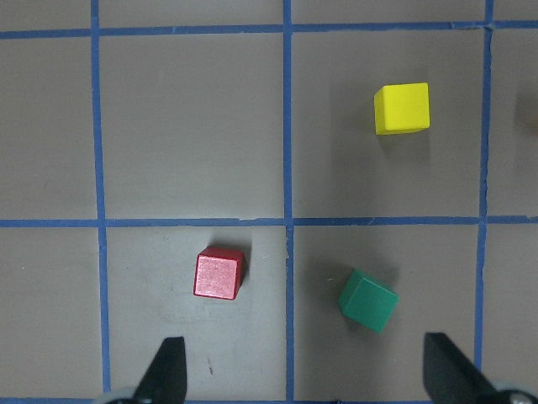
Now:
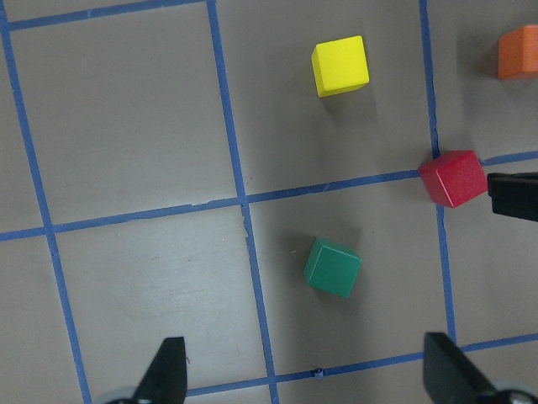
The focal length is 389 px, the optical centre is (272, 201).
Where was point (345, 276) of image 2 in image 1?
[381, 311]
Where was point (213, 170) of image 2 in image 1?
[265, 189]
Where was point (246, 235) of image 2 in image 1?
[287, 256]
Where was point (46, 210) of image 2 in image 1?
[102, 205]
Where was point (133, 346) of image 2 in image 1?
hidden
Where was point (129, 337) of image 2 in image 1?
[158, 339]
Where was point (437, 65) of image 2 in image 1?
[494, 119]
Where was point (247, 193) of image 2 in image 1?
[294, 215]
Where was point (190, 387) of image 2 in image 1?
[209, 398]
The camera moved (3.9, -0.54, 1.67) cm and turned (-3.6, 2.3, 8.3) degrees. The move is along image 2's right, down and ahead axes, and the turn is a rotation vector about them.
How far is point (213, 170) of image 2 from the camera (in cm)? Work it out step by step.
Match in image 1: (265, 189)
Lens distortion: small
With the camera's turn undone = (265, 189) rotated by (3.6, -2.3, -8.3) degrees = (246, 167)
Parallax in x = 246 − 213 = 33 px
Pixels from centre = 246 − 272 = -26 px
Depth = (focal length × move right − pixels from centre × move ahead) / parallax = (389 × 3.9 − (-26) × 1.67) / 33 = (1517.1 − (-43.42)) / 33 = 1560.52 / 33 = 47.3 cm
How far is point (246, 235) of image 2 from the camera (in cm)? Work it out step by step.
Match in image 1: (287, 256)
Lens distortion: small
With the camera's turn undone = (287, 256) rotated by (3.6, -2.3, -8.3) degrees = (277, 230)
Parallax in x = 277 − 246 = 31 px
Pixels from centre = 277 − 272 = 5 px
Depth = (focal length × move right − pixels from centre × move ahead) / parallax = (389 × 3.9 − 5 × 1.67) / 31 = (1517.1 − 8.35) / 31 = 1508.75 / 31 = 48.7 cm
